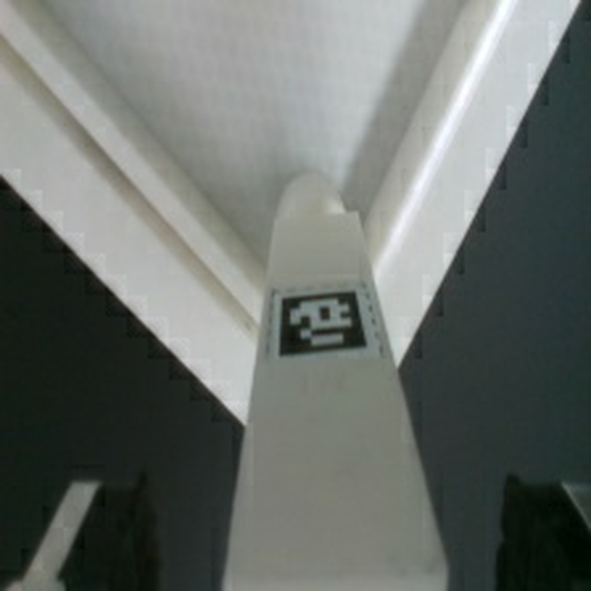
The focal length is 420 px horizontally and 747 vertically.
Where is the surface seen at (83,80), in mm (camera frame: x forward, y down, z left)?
(152, -43, 79)

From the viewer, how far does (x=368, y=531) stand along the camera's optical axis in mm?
63

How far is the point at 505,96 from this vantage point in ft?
0.536

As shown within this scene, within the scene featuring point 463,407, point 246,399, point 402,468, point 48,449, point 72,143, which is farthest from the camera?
point 463,407

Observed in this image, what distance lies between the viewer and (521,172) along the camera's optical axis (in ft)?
0.658

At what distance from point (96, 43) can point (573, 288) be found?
23.5cm

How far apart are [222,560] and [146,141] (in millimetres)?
131

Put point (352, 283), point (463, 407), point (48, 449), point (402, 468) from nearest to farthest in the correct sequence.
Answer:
point (402, 468), point (352, 283), point (48, 449), point (463, 407)

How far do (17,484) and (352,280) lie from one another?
182mm

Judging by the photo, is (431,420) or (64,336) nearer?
(64,336)

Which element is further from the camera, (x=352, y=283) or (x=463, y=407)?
(x=463, y=407)

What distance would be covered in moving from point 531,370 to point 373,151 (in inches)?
4.48

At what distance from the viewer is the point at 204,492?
215 mm

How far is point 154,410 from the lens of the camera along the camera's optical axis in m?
0.203

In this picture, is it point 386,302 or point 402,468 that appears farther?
point 386,302

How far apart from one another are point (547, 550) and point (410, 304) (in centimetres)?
10.7

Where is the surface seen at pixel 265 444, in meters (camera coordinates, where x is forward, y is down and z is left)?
(0.077, 0.016, 0.006)

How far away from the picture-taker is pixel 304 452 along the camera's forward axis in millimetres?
75

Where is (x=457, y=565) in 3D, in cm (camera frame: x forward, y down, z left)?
(24.5, 9.1, -9.2)

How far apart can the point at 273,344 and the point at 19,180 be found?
10.8 cm

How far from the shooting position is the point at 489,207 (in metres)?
0.202

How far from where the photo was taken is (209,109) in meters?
0.177

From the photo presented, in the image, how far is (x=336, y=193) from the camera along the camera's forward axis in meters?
0.186
